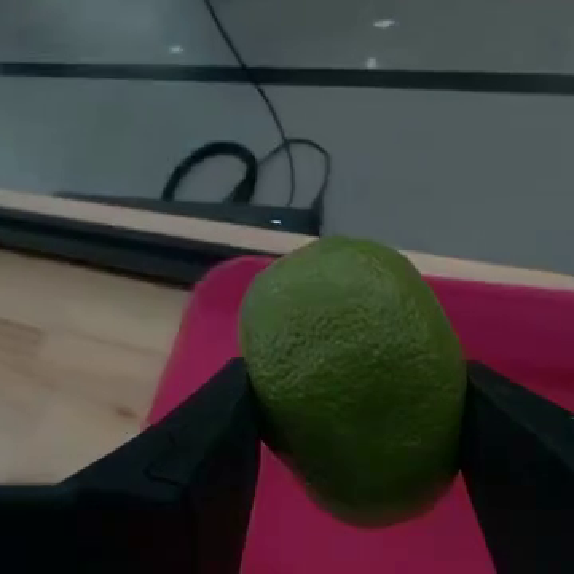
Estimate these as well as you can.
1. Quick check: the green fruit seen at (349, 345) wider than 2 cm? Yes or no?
Yes.
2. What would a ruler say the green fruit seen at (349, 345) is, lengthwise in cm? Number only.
5.2
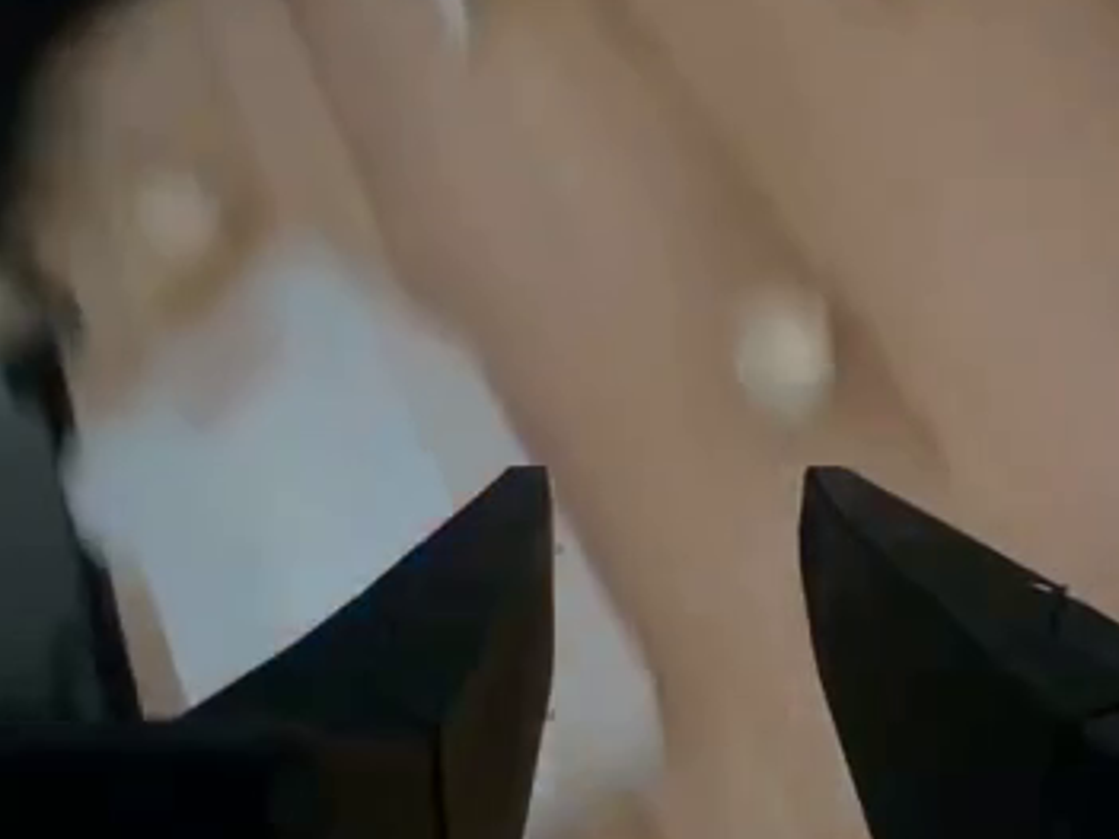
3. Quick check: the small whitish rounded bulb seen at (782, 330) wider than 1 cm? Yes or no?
Yes.
